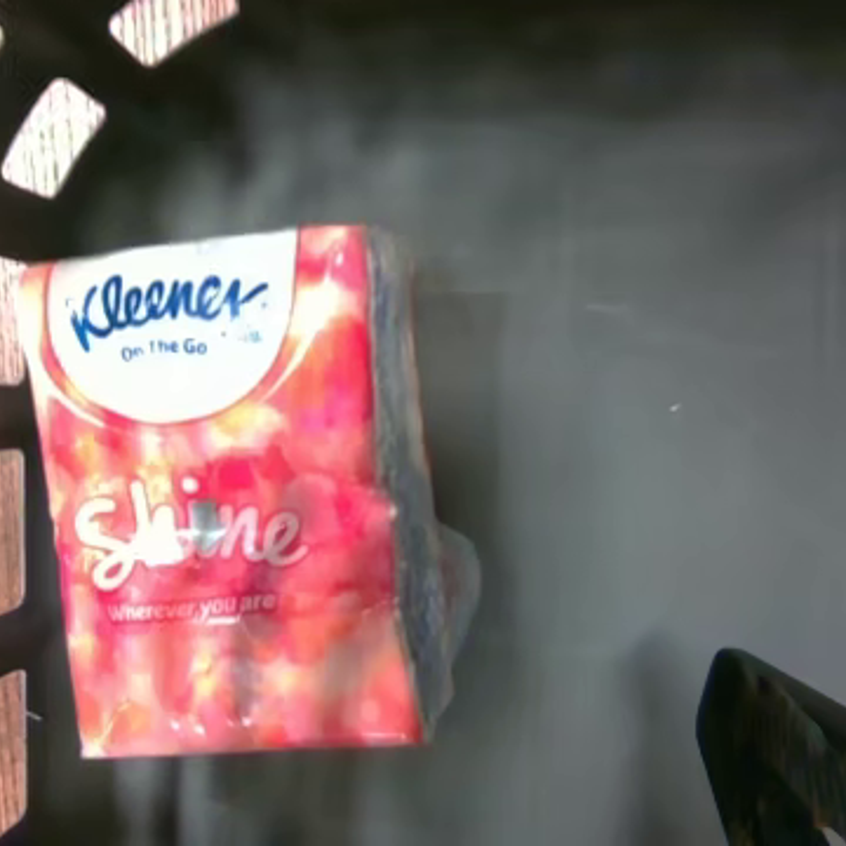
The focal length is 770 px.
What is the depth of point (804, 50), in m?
0.105
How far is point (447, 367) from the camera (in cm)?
12.6
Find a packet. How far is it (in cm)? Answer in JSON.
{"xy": [269, 595], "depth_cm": 9.7}
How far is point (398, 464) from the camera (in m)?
0.102
